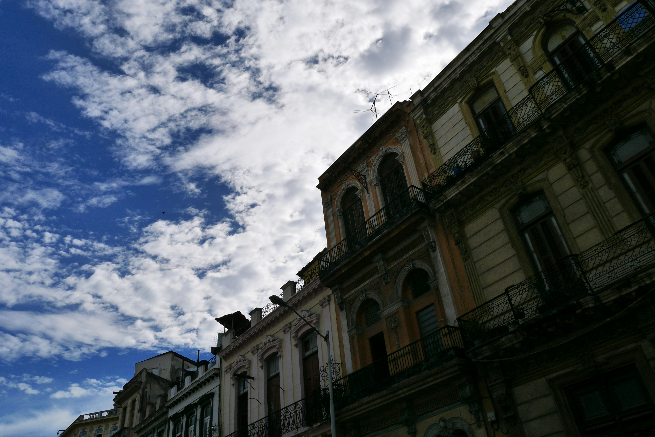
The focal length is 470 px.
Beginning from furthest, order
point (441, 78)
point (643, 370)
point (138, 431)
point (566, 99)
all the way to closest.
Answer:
point (138, 431) → point (441, 78) → point (566, 99) → point (643, 370)

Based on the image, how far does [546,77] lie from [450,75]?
4.18 meters

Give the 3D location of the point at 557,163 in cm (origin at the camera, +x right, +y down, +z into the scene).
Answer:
(619, -149, 1255)

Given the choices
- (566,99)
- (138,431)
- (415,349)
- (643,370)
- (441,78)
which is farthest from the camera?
(138,431)

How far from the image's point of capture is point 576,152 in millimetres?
12188

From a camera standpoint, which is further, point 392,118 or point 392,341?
point 392,118

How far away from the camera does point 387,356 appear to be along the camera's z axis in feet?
49.9

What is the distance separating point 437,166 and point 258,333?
12.8 metres

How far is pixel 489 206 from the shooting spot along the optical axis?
14055mm

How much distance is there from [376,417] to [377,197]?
325 inches

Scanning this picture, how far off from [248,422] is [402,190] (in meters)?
13.2

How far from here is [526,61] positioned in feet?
47.8

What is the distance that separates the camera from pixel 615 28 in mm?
11734

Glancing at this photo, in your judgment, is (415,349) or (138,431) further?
(138,431)

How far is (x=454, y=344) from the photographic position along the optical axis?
1315 centimetres

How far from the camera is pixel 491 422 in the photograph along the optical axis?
11.8 metres

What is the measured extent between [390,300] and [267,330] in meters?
8.95

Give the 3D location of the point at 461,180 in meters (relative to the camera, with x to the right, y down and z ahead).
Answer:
(4.19, -1.19, 14.55)

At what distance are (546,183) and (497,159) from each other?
1556 mm

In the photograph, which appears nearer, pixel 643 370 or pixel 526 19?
pixel 643 370

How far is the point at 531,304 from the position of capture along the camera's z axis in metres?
11.8

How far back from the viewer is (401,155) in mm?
18125

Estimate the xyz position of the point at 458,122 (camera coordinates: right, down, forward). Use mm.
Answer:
(4583, -3370, 16312)
